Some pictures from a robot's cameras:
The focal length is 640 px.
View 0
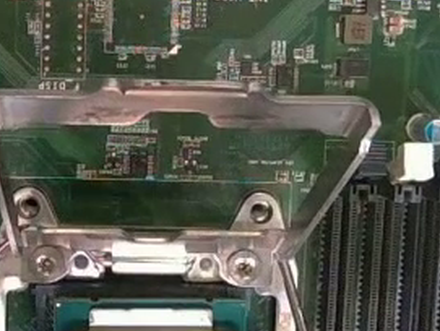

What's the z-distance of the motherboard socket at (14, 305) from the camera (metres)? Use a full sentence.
The distance from the camera to the motherboard socket at (14, 305) is 0.15 m.
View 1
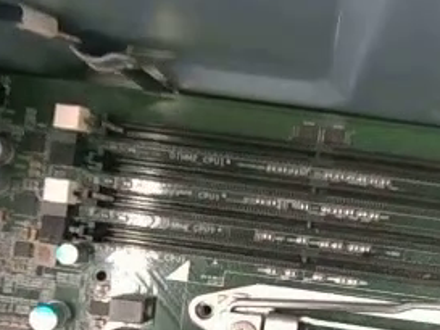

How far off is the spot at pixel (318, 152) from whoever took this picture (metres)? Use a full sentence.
In this image, the depth of the spot at pixel (318, 152) is roughly 0.19 m.
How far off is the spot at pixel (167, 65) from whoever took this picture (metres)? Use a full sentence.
The distance between the lens and the spot at pixel (167, 65) is 0.19 m.
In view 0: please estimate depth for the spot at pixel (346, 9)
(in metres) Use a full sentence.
The distance between the lens and the spot at pixel (346, 9) is 0.16 m.
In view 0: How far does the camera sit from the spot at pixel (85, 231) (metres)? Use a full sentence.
The camera is separated from the spot at pixel (85, 231) by 0.15 m.
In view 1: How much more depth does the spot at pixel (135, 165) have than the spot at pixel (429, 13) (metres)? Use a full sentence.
Along the optical axis, the spot at pixel (135, 165) is offset behind the spot at pixel (429, 13) by 0.09 m.
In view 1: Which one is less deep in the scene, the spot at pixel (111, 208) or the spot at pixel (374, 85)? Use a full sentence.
Comparing the spot at pixel (111, 208) and the spot at pixel (374, 85), the smaller distance from the camera belongs to the spot at pixel (374, 85).
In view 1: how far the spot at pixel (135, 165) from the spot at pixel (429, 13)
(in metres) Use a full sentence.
Going straight from the spot at pixel (135, 165) to the spot at pixel (429, 13) covers 0.11 m.
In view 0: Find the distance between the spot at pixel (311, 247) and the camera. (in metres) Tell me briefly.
The spot at pixel (311, 247) sits 0.17 m from the camera.
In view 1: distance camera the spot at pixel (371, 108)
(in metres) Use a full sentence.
The camera is separated from the spot at pixel (371, 108) by 0.18 m.
